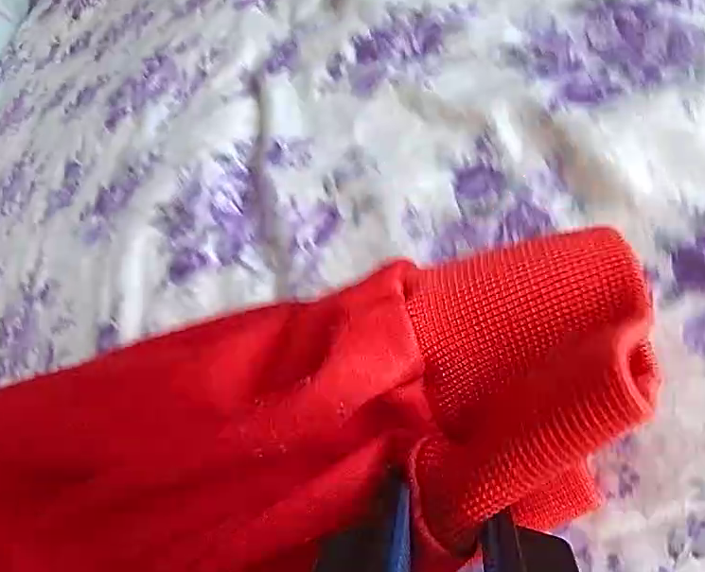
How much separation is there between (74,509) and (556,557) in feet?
0.474

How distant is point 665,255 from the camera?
5.18 inches

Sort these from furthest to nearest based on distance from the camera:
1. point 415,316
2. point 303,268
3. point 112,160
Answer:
point 112,160
point 303,268
point 415,316

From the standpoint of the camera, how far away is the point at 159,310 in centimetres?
21.5

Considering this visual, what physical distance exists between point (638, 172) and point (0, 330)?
1.085ft

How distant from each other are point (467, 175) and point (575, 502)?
105 mm

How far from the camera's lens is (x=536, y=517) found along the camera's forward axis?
10.9 centimetres

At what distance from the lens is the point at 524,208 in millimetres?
161

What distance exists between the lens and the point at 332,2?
0.885ft

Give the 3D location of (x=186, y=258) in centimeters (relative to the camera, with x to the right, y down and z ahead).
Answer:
(-6.5, -1.1, 22.2)

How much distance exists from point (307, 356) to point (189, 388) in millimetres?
36

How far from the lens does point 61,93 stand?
1.430ft

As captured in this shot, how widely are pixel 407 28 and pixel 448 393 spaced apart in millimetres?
168

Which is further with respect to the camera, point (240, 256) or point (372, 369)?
point (240, 256)

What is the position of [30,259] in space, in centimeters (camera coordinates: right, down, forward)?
(-19.2, -2.0, 30.9)

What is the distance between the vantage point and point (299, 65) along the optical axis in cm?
25.3

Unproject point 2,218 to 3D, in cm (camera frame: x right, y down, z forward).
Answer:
(-26.0, -5.4, 37.2)

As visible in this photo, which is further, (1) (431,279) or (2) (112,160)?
(2) (112,160)

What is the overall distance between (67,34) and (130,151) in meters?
0.365

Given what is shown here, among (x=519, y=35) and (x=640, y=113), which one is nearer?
(x=640, y=113)

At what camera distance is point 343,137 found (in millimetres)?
213

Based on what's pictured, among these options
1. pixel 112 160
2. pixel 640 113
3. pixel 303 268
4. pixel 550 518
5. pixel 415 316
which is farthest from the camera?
pixel 112 160

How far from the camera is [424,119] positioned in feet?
0.645
